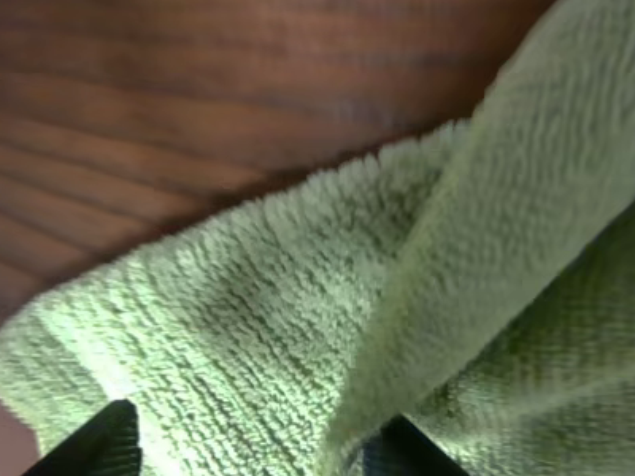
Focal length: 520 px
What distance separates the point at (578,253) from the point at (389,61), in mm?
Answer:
I get 44 millimetres.
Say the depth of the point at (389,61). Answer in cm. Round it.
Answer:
The camera is 9 centimetres from the point at (389,61).
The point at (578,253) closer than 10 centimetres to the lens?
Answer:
Yes.
